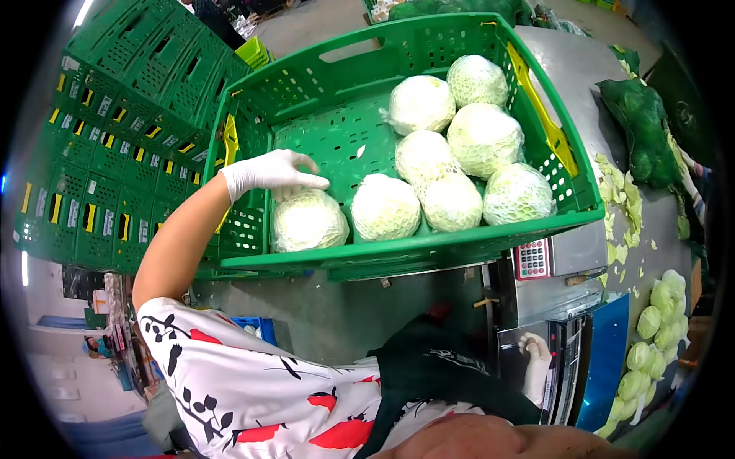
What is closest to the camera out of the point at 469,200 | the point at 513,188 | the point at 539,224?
the point at 539,224

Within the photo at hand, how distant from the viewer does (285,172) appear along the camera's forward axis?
30.3 centimetres

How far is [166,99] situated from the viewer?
558 millimetres

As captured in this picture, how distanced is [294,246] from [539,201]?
38.1cm

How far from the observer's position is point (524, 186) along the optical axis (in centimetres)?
27.2

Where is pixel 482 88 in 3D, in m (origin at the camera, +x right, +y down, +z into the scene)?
(0.213, -0.249, 0.329)

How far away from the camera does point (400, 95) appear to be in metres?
0.373

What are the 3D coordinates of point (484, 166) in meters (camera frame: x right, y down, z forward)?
(0.196, -0.099, 0.336)

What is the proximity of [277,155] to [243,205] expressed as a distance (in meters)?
0.214

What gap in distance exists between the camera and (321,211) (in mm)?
375

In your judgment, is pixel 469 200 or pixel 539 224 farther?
pixel 469 200

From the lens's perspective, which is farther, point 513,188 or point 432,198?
point 432,198

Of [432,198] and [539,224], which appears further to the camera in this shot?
[432,198]

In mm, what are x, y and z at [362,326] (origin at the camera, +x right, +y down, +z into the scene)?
(-7, 635, 1437)

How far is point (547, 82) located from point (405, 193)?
288mm

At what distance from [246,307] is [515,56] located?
6.617 ft

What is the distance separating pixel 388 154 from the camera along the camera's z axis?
0.481m

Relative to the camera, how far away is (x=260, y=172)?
288 millimetres

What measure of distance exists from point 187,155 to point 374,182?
1.110 metres

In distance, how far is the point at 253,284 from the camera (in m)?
1.653

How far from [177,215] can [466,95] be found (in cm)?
49.1

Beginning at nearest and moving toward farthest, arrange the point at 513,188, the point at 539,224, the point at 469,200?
the point at 539,224 < the point at 513,188 < the point at 469,200

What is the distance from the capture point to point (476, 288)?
1213 mm
